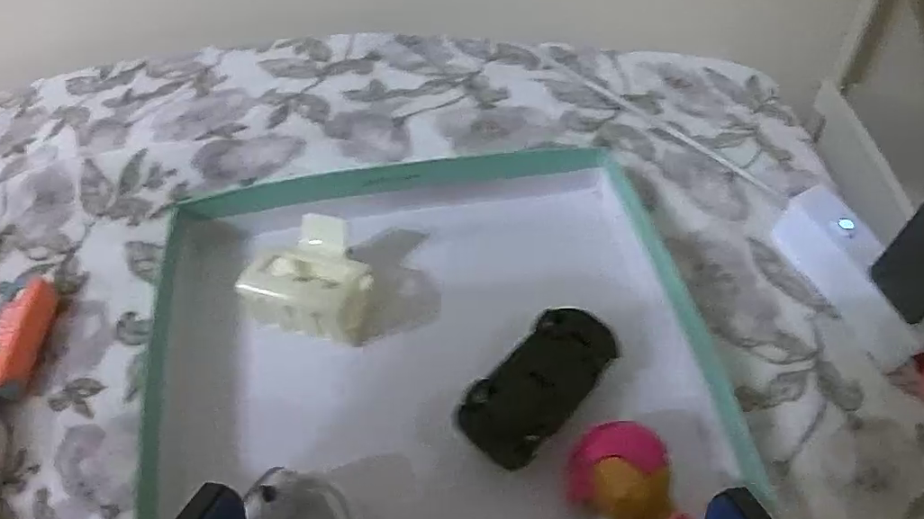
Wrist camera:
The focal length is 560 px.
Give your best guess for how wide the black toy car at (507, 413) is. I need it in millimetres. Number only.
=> 33
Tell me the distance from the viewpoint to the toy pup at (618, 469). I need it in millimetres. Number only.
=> 181
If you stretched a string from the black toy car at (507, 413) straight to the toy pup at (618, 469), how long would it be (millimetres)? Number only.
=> 47
